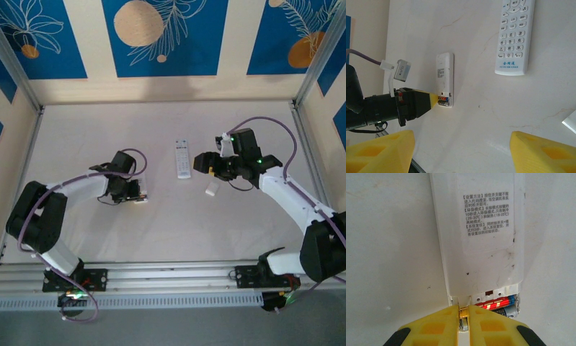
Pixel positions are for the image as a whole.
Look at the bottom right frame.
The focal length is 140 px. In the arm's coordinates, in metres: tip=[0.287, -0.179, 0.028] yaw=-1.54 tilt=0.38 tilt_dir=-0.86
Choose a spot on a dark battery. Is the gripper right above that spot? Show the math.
Dark battery: pixel (507, 310)
Where the gripper would land: (463, 311)
Error right in the image: about 0.033 m
Error up in the image: about -0.004 m
Image right, in the arm's axes = (cos(yaw), sin(yaw)) = (cos(-1.54), sin(-1.54)) = (0.031, -1.000)
Image up, in the arm's axes = (-sin(yaw), cos(yaw)) = (1.000, 0.031)
Move = error right * image right + error up * image up = 0.033 * (0.031, -1.000) + (-0.004) * (1.000, 0.031) = (-0.003, -0.033) m
New position = tip + move = (0.287, -0.179) + (-0.003, -0.033) = (0.284, -0.212) m
Distance to move = sqrt((-0.003)^2 + (-0.033)^2) = 0.033 m
Lined up (within 0.02 m)? 0.033 >= 0.02, so no
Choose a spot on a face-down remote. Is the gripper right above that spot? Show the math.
Face-down remote: pixel (482, 245)
Where the gripper would land: (463, 311)
Error right in the image: about 0.009 m
Error up in the image: about 0.045 m
Image right, in the arm's axes = (cos(yaw), sin(yaw)) = (cos(-1.54), sin(-1.54)) = (0.031, -1.000)
Image up, in the arm's axes = (-sin(yaw), cos(yaw)) = (1.000, 0.031)
Move = error right * image right + error up * image up = 0.009 * (0.031, -1.000) + 0.045 * (1.000, 0.031) = (0.045, -0.008) m
New position = tip + move = (0.287, -0.179) + (0.045, -0.008) = (0.332, -0.187) m
Distance to move = sqrt(0.045^2 + (-0.008)^2) = 0.046 m
Lined up (within 0.02 m)? 0.046 >= 0.02, so no
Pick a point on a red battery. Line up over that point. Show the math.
Red battery: pixel (495, 302)
Where the gripper would land: (463, 311)
Error right in the image: about 0.022 m
Error up in the image: about 0.004 m
Image right, in the arm's axes = (cos(yaw), sin(yaw)) = (cos(-1.54), sin(-1.54)) = (0.031, -1.000)
Image up, in the arm's axes = (-sin(yaw), cos(yaw)) = (1.000, 0.031)
Move = error right * image right + error up * image up = 0.022 * (0.031, -1.000) + 0.004 * (1.000, 0.031) = (0.005, -0.022) m
New position = tip + move = (0.287, -0.179) + (0.005, -0.022) = (0.292, -0.201) m
Distance to move = sqrt(0.005^2 + (-0.022)^2) = 0.023 m
Already lined up (within 0.02 m)? 0.023 >= 0.02, so no
